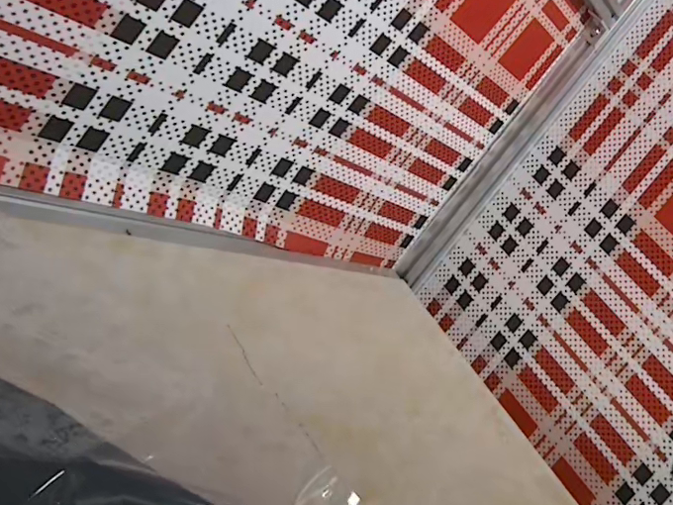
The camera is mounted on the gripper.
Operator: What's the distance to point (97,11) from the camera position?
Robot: Around 568 millimeters.
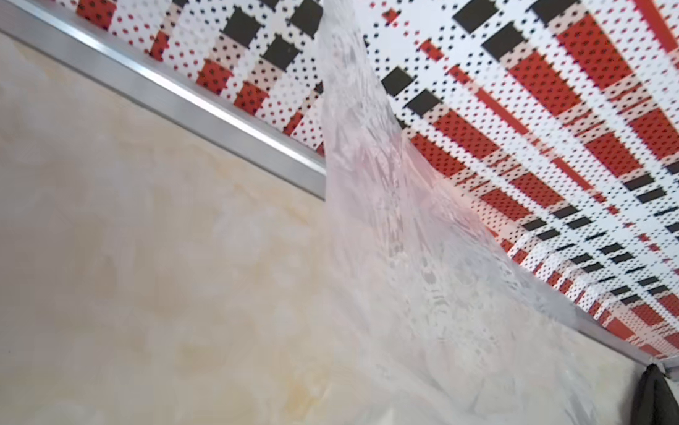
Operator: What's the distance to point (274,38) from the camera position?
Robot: Around 284 millimeters.
